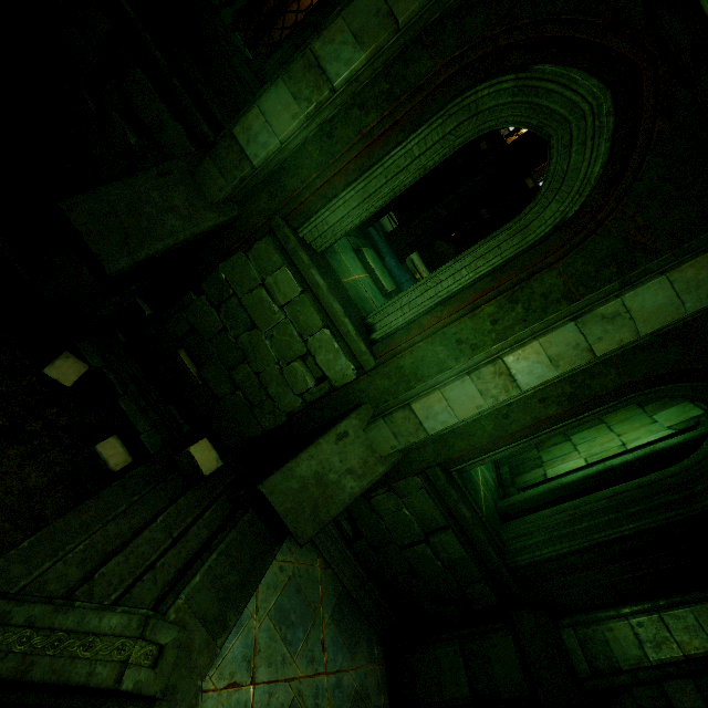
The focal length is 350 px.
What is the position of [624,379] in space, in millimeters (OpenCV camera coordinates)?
(3055, 294, 3998)

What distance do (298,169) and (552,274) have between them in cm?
322

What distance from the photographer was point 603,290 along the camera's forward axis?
12.5ft

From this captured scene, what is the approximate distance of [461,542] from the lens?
526cm

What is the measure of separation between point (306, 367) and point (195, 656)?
11.0 ft

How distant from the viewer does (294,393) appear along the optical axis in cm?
517

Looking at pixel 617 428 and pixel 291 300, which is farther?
pixel 617 428

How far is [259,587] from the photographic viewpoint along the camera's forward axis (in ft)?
14.2

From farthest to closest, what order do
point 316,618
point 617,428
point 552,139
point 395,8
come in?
1. point 617,428
2. point 316,618
3. point 552,139
4. point 395,8

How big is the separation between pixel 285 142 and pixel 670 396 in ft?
18.8

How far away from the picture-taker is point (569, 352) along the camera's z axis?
3898 millimetres

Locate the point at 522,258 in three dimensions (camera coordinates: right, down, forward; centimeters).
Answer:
(196, -111, 412)

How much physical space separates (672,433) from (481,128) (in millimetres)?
5755

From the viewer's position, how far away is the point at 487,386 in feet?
13.9

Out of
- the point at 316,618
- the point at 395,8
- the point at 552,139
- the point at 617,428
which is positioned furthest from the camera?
the point at 617,428

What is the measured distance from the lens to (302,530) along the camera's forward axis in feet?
14.4

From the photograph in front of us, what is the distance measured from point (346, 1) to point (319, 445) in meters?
5.01

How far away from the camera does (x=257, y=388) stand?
5.36m

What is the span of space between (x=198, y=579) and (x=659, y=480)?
594 centimetres

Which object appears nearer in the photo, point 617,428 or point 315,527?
point 315,527

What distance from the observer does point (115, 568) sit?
367cm

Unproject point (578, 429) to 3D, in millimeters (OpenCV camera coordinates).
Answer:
(4758, 1610, 7520)
